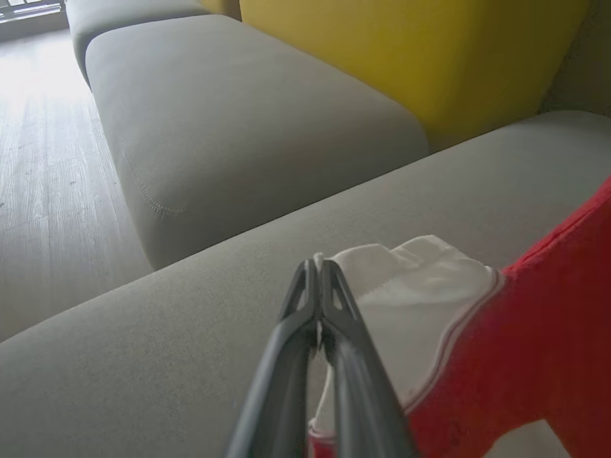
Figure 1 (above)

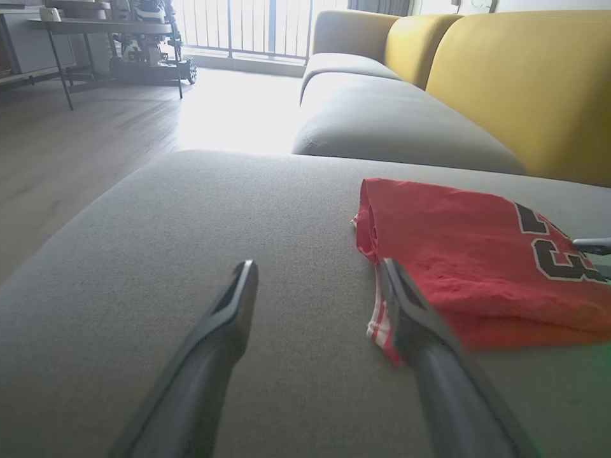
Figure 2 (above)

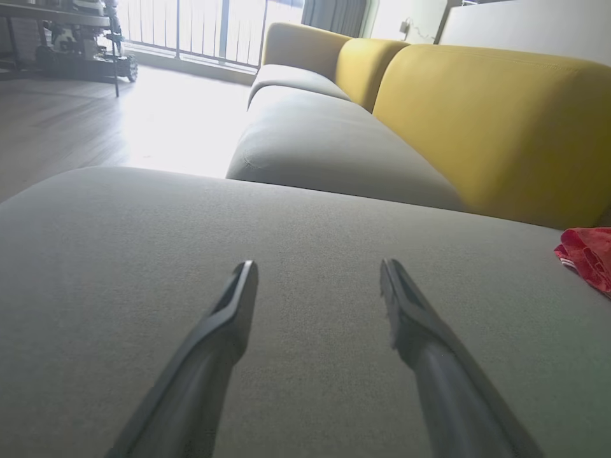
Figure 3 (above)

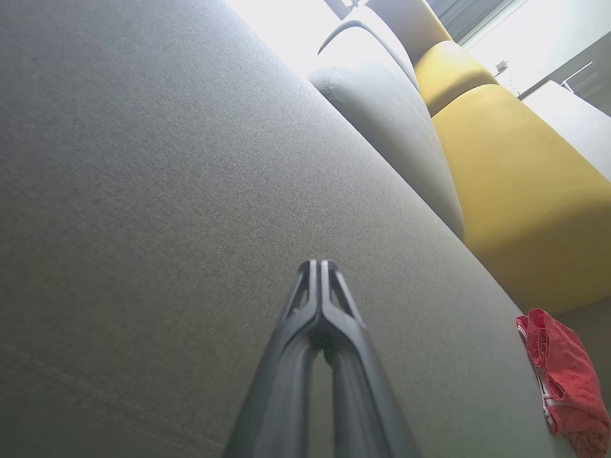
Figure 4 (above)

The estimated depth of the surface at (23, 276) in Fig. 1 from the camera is thirty-four inches.
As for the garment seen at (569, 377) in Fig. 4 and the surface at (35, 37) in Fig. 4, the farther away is the garment seen at (569, 377) in Fig. 4.
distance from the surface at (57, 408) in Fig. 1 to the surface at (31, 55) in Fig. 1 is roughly one hundred eighteen inches
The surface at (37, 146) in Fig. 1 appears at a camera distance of fifty-three inches.
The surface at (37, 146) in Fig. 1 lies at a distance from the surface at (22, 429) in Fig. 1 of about sixty-one inches.
